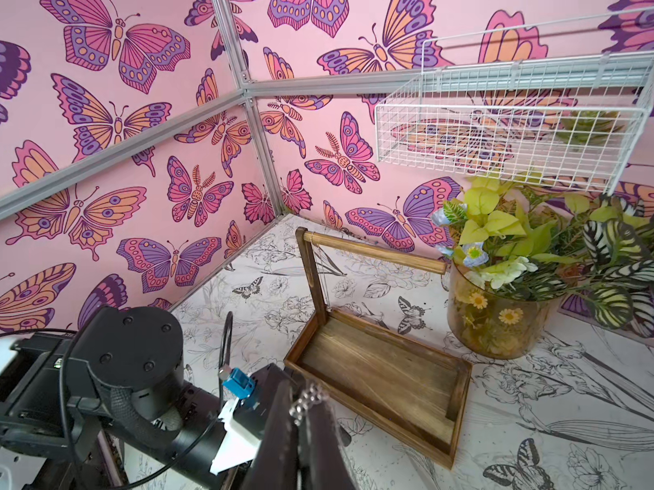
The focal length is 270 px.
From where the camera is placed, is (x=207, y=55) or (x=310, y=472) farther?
(x=207, y=55)

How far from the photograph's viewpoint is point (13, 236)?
0.480 m

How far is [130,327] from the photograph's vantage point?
18.7 centimetres

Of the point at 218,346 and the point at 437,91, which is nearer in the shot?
the point at 437,91

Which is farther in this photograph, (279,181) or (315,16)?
(279,181)

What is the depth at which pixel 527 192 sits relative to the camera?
1.627 feet

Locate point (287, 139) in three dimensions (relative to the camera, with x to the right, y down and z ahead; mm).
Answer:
(-123, -300, 820)

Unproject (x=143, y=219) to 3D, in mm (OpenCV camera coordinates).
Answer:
(-480, -61, 667)

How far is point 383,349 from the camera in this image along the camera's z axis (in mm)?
571

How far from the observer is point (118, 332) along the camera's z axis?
0.596 feet

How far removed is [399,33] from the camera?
507 mm

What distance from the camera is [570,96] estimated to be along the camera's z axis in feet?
1.401

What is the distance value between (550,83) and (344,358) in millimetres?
519

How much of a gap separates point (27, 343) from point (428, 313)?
62.8 centimetres

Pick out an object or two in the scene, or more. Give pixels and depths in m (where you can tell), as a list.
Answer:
- necklace [308, 396]
- vase [498, 321]: 0.471 m
- jewelry display stand [379, 365]: 0.549 m

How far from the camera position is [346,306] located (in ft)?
2.171

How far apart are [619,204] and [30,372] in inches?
27.43

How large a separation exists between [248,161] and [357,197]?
0.379 m
